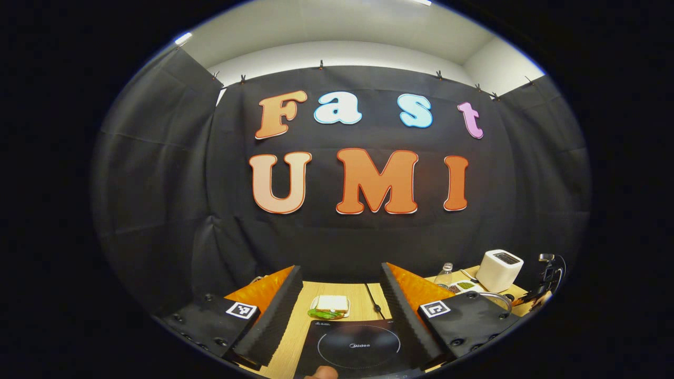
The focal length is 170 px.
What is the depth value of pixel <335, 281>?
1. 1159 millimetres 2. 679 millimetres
2

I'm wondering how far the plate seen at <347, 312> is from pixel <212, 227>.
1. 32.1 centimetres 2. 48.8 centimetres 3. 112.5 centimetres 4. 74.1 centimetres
4

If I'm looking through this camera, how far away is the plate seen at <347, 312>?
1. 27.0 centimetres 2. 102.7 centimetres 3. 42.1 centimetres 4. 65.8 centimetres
3

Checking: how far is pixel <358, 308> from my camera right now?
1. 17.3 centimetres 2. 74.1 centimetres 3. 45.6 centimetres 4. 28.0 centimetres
3

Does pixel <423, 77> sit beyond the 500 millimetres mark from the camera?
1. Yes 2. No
1

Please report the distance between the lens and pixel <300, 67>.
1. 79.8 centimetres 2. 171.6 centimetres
1

